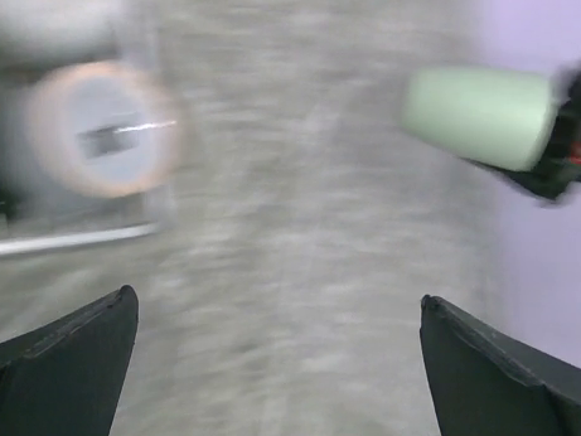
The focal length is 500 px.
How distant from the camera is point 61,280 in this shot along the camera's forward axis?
35.5 centimetres

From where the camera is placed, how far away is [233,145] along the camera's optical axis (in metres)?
0.46

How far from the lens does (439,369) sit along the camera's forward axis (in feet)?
0.42

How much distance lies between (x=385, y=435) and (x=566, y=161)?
37.1 cm

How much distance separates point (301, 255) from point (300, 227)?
1.12 inches

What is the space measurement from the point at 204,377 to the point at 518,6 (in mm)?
755

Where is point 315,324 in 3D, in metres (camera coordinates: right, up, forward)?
(0.026, -0.112, 0.514)

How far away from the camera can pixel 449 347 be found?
0.12m

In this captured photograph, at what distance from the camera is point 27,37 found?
0.821ft

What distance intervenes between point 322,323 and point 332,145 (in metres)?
0.19

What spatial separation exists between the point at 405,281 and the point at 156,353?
1.105ft

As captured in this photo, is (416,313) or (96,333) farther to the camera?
(416,313)

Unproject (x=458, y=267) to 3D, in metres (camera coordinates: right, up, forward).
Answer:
(0.241, -0.072, 0.702)

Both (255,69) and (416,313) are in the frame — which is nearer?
(255,69)

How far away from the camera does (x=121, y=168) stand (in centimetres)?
24.7

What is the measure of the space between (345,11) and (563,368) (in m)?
0.55

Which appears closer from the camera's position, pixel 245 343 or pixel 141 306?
pixel 141 306

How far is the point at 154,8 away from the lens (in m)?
0.42

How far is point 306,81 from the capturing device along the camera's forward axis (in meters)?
0.53

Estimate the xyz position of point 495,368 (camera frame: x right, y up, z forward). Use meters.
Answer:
(0.039, -0.029, 0.091)

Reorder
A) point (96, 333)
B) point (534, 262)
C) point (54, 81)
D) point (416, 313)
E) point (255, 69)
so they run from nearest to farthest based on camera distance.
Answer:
1. point (96, 333)
2. point (54, 81)
3. point (255, 69)
4. point (416, 313)
5. point (534, 262)

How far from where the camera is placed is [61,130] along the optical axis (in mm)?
229

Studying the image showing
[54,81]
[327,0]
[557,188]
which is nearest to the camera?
[54,81]
